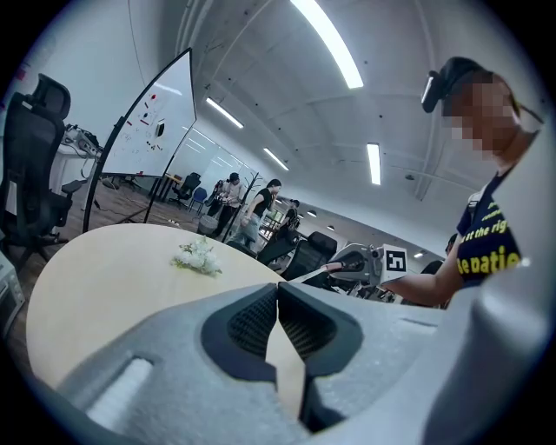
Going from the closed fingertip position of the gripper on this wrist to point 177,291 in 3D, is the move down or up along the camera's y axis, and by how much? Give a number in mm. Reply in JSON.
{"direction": "down", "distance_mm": 157}

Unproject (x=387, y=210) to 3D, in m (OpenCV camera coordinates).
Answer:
(3.240, -0.240, 3.175)

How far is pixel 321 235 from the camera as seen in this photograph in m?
1.46

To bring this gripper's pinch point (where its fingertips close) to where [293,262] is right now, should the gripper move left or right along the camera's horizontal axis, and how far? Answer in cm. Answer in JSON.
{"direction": "right", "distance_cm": 17.9}

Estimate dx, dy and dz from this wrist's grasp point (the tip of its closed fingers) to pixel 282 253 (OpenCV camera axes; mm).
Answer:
(60, 356, 1422)

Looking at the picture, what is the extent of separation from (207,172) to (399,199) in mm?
6315

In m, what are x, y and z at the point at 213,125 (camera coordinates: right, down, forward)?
(-2.101, -3.086, 3.551)

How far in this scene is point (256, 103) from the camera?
3.10 m

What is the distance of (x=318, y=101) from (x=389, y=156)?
212.5 centimetres

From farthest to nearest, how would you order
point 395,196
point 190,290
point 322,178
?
point 322,178, point 395,196, point 190,290

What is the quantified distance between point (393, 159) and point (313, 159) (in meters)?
2.80

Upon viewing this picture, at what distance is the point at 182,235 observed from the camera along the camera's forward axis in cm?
61.3

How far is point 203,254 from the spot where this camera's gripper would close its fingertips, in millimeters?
451

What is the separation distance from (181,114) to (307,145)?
3.99m

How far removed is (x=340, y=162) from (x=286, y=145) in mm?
1976

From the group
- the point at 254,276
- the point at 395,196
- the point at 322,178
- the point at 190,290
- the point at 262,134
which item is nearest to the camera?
the point at 190,290

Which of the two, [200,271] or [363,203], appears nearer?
[200,271]

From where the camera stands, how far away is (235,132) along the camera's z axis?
413.9cm

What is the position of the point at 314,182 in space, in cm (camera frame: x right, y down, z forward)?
(148.6, -148.6, 506.9)

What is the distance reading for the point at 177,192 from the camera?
316.5cm

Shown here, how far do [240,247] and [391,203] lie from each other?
4.22 m

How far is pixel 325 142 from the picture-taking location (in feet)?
11.38

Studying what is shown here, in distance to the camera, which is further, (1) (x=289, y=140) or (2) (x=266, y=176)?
(2) (x=266, y=176)

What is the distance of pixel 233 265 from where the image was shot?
2.133 feet

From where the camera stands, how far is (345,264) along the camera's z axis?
31.7cm

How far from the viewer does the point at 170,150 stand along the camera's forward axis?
1.17m

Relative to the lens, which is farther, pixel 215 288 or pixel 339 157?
pixel 339 157
